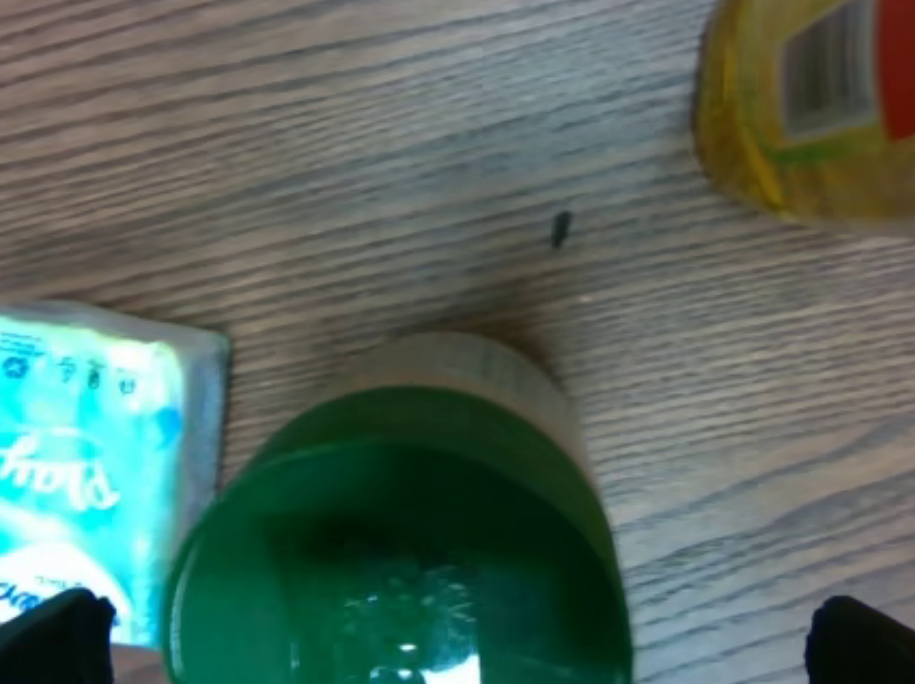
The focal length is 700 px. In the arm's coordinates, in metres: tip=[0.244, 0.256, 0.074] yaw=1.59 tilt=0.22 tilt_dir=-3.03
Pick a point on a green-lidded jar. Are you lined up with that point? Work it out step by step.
Green-lidded jar: at (399, 627)
Where the gripper would land: (474, 629)
Offset right in the image ≈ -0.010 m
Offset up in the image ≈ 0.002 m
Image right, in the arm's axes = (cos(yaw), sin(yaw)) = (cos(1.59), sin(1.59)) = (-0.019, 1.000)
Image up, in the arm's axes = (-sin(yaw), cos(yaw)) = (-1.000, -0.019)
Move = offset right * image right + offset up * image up = -0.010 * (-0.019, 1.000) + 0.002 * (-1.000, -0.019) = (-0.002, -0.010) m
New position = tip + move = (0.244, 0.256) + (-0.002, -0.010) = (0.242, 0.246) m
Distance to move = sqrt((-0.002)^2 + (-0.010)^2) = 0.010 m
Lined up (within 0.02 m)? 0.010 < 0.02, so yes
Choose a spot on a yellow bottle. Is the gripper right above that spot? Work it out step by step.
Yellow bottle: at (909, 108)
Where the gripper would land: (474, 629)
Offset right in the image ≈ 0.051 m
Offset up in the image ≈ 0.068 m
Image right, in the arm's axes = (cos(yaw), sin(yaw)) = (cos(1.59), sin(1.59)) = (-0.019, 1.000)
Image up, in the arm's axes = (-sin(yaw), cos(yaw)) = (-1.000, -0.019)
Move = offset right * image right + offset up * image up = 0.051 * (-0.019, 1.000) + 0.068 * (-1.000, -0.019) = (-0.069, 0.050) m
New position = tip + move = (0.244, 0.256) + (-0.069, 0.050) = (0.175, 0.306) m
Distance to move = sqrt((-0.069)^2 + 0.050^2) = 0.085 m
Lined up (within 0.02 m)? 0.085 >= 0.02, so no
